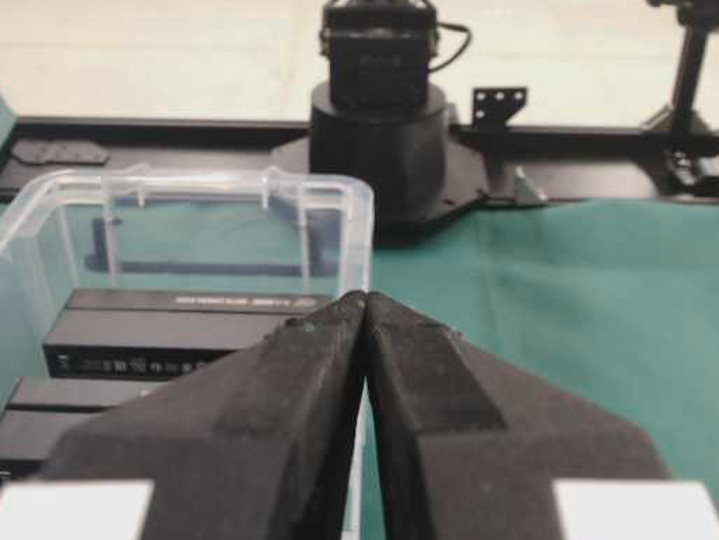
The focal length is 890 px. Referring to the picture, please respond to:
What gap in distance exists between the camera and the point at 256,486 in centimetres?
7.8

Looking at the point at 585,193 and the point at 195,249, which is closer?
the point at 195,249

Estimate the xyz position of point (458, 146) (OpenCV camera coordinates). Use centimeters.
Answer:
(8.9, -11.2, 80.9)

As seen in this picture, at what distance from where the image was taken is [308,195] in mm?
485

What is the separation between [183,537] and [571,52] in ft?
10.114

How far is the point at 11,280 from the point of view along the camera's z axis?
0.439 metres

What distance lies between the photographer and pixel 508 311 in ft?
2.079

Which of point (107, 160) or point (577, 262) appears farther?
point (107, 160)

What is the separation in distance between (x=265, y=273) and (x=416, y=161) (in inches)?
9.13

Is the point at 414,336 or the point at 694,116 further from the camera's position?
the point at 694,116

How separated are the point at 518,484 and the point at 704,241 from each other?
0.690 metres

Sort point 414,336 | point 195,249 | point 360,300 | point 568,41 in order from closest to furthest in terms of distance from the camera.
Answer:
1. point 414,336
2. point 360,300
3. point 195,249
4. point 568,41

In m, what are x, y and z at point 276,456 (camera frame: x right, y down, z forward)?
(-0.008, 0.017, 0.083)

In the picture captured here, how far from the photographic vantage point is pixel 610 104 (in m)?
2.605

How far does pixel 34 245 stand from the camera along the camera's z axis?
1.506 feet

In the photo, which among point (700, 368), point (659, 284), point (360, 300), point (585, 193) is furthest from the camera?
point (585, 193)

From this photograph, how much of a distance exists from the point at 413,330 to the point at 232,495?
0.204 feet

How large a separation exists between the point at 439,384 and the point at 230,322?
0.356m

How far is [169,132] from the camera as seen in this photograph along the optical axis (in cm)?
85.0

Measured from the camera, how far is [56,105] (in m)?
2.564

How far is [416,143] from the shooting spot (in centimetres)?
70.3

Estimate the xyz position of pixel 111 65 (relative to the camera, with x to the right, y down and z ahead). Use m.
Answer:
(-0.795, -0.657, 2.853)

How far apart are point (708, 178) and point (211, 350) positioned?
53.5 cm
